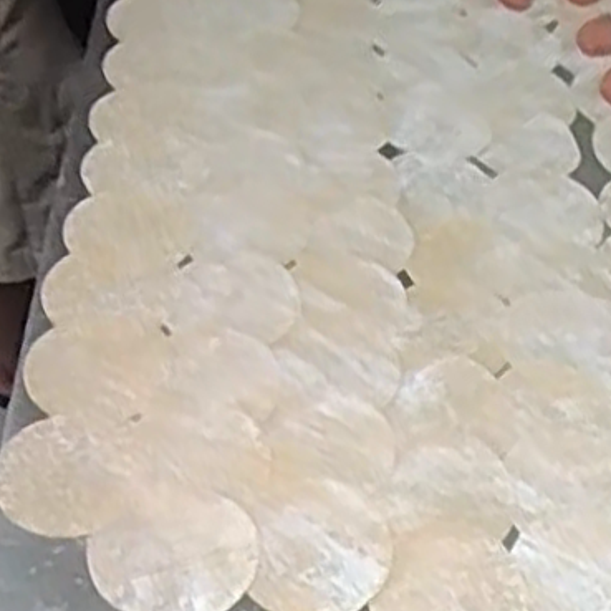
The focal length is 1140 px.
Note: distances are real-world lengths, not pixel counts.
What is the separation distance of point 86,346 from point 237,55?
0.275 metres

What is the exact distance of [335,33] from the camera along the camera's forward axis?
0.891 meters

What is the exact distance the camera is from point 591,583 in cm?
59.9

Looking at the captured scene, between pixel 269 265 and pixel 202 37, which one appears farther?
pixel 202 37

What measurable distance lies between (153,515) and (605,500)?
253 millimetres

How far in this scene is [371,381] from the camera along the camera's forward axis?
0.683 metres

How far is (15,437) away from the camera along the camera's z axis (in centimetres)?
63.2

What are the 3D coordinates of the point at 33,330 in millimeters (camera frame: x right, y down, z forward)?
(-168, 16, 702)

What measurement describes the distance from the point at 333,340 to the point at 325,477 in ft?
0.350

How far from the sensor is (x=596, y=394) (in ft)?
2.247

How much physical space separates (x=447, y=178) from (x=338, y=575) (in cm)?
32.4

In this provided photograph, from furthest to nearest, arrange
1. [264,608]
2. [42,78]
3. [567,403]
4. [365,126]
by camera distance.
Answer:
[42,78] > [365,126] > [567,403] > [264,608]

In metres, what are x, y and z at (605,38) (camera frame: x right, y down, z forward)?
(0.235, -0.209, 0.917)

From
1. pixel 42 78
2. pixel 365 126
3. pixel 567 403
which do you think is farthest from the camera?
pixel 42 78

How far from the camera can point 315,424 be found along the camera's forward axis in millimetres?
653

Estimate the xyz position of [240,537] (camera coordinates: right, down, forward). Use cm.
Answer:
(-3.4, 12.3, 59.8)

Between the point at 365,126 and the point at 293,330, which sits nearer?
the point at 293,330

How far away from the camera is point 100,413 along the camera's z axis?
25.52 inches

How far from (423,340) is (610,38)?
35.2 centimetres

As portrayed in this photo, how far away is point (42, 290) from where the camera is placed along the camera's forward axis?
0.703 metres

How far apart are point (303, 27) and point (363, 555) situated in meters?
0.453

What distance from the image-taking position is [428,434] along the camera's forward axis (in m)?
0.660

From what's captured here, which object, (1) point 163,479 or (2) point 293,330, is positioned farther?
(2) point 293,330
